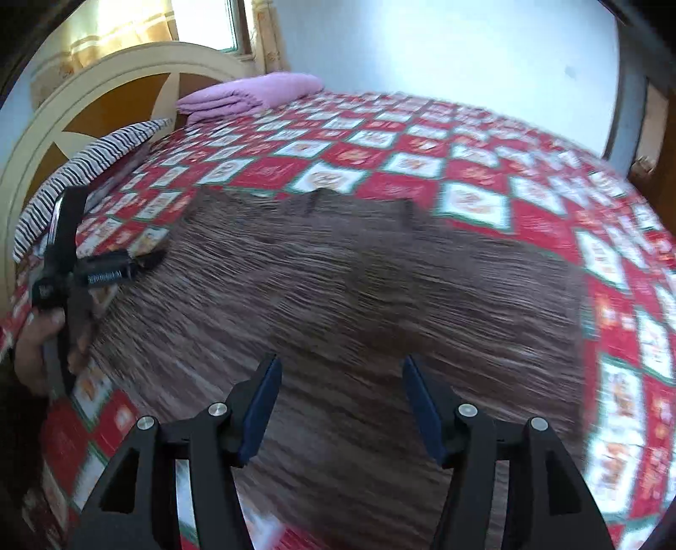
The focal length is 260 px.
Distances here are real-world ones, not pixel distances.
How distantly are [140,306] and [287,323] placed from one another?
157mm

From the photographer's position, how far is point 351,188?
30.0 centimetres

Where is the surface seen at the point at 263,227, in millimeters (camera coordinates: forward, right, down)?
(252, -79, -64)

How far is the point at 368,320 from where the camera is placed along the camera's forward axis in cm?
17.0

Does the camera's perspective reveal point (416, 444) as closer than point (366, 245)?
Yes

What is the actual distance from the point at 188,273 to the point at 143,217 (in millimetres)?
242

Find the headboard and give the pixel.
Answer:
(106, 97)

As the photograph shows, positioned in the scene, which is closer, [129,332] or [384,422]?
[384,422]

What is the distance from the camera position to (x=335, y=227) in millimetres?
243

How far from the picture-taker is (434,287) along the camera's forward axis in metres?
0.179

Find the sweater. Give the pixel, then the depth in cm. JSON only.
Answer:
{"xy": [338, 296], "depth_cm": 18.6}

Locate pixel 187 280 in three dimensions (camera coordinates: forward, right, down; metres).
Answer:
(0.210, -0.141, -0.009)

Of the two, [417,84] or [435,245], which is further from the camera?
[417,84]

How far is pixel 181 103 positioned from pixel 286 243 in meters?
1.156

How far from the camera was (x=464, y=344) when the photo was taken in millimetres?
148

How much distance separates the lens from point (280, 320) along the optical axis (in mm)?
178

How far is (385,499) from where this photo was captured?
0.323ft

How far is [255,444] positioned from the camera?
0.068 m

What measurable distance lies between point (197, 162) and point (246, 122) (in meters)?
0.309
